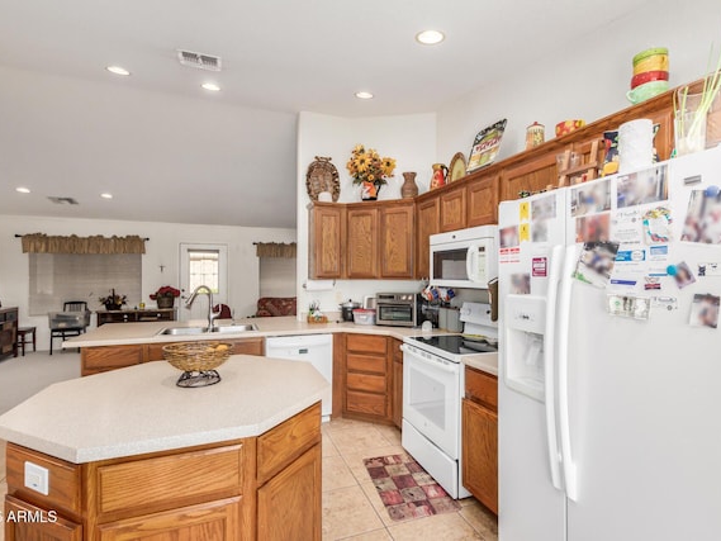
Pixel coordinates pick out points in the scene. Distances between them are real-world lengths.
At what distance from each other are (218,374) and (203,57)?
2.38 meters

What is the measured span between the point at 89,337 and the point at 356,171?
8.69ft

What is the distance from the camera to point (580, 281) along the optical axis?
4.41ft

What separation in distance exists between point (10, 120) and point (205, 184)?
2.19 m

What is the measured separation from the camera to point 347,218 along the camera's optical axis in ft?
12.7

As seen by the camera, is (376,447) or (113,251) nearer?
(376,447)

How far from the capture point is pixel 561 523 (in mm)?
1463

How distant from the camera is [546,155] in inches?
85.5

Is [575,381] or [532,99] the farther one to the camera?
[532,99]

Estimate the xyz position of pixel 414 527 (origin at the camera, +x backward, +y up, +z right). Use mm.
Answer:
(-2109, -1368, 292)

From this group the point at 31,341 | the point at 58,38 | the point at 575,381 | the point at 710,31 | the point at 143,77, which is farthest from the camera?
the point at 31,341

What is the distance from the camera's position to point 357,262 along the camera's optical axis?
152 inches

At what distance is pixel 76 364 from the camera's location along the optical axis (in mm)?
6077

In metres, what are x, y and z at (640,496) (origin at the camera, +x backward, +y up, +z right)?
(-1.16, -0.67, 0.84)

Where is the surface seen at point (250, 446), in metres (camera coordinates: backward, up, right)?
(-1.26, -0.55, -0.34)

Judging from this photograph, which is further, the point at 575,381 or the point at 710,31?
the point at 710,31

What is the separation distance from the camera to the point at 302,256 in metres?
4.13

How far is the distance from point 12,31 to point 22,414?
2787 mm

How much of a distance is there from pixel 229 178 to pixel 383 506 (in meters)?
4.91

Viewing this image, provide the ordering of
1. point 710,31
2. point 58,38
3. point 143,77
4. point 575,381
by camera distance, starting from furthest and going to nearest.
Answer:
1. point 143,77
2. point 58,38
3. point 710,31
4. point 575,381

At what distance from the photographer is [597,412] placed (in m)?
1.29

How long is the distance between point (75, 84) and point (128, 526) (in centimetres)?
409

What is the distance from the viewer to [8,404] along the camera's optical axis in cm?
429
